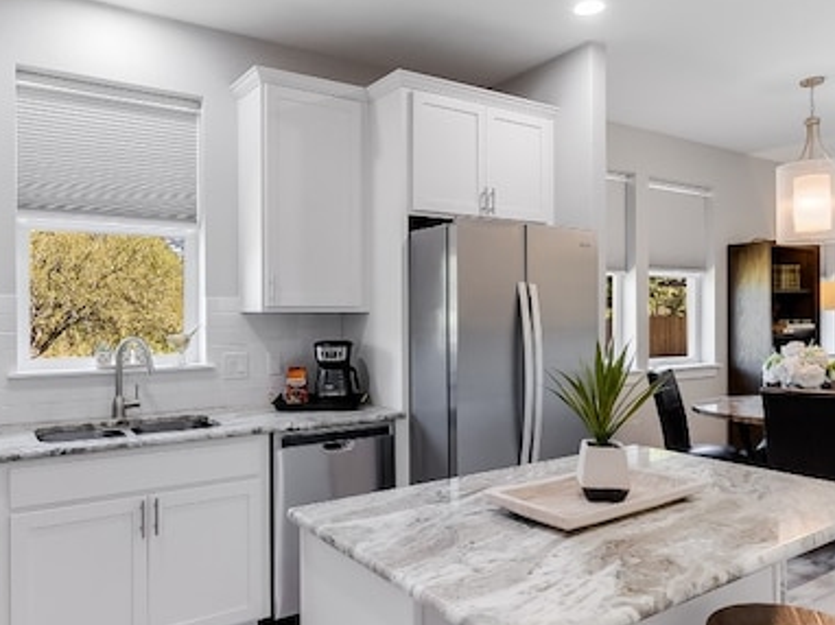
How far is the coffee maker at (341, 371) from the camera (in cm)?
344.7
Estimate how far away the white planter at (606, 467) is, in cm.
157.2
